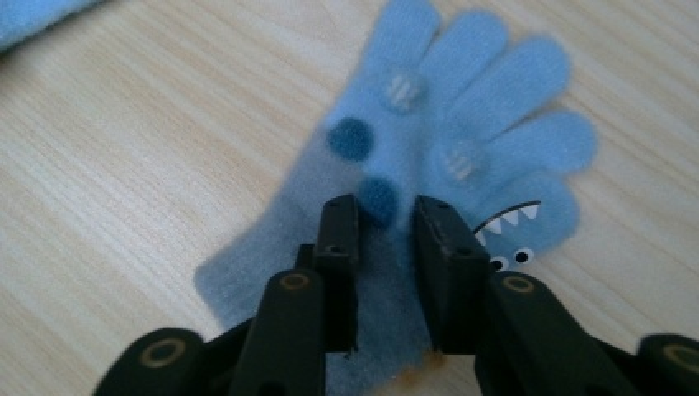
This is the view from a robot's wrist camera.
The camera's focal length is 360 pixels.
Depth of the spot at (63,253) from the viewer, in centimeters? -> 11.6 cm.
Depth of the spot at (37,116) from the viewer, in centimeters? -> 12.1 cm.
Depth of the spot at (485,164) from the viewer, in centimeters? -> 11.4 cm.
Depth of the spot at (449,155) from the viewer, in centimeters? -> 10.5 cm.
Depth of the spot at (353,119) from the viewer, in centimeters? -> 10.9 cm.
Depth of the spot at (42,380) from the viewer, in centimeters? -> 11.3 cm.
